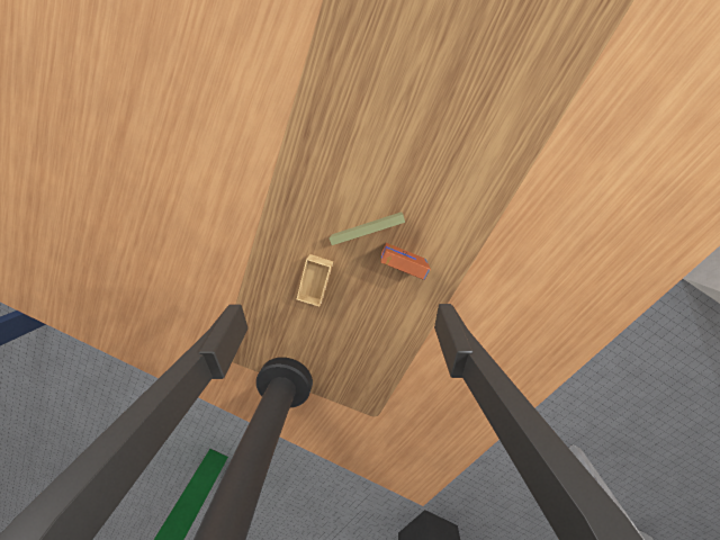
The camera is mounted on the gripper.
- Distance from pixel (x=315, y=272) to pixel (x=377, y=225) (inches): 4.5
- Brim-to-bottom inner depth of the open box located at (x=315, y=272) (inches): 0.7
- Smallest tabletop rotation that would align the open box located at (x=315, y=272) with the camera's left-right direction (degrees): 73
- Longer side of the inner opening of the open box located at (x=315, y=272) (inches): 2.4
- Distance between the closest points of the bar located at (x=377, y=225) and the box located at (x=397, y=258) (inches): 0.9
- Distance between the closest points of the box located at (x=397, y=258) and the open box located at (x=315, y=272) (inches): 2.6
